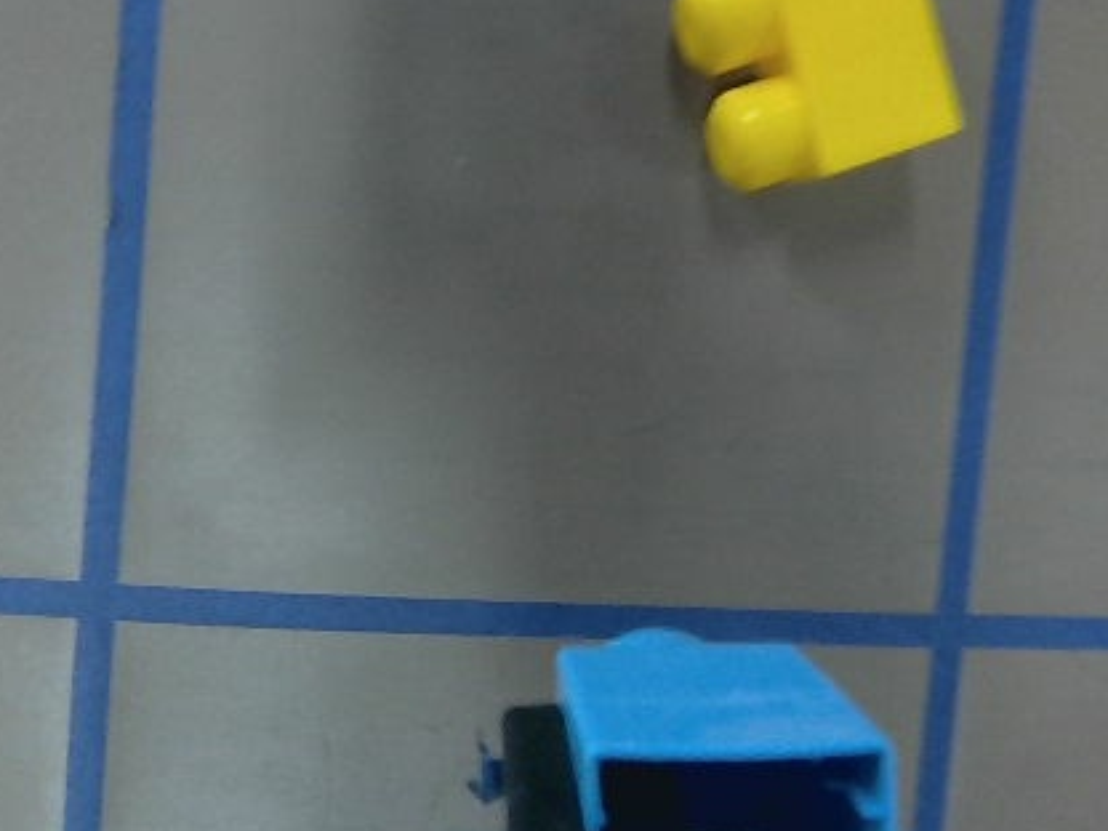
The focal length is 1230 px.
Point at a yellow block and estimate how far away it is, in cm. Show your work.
Location: (829, 78)
Opposite edges: (706, 79), (936, 11)
Size in the image = sqrt((936 - 706)^2 + (79 - 11)^2) = 240 px
Actual size ≈ 6.0 cm
Distance from the camera = focal length * actual size / size in the image = 1230 * 6.0 / 240 = 30.8 cm
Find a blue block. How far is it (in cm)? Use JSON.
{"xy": [723, 784], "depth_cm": 13.5}
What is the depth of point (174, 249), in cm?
32.6
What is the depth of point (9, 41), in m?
0.318
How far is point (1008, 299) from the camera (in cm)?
35.2
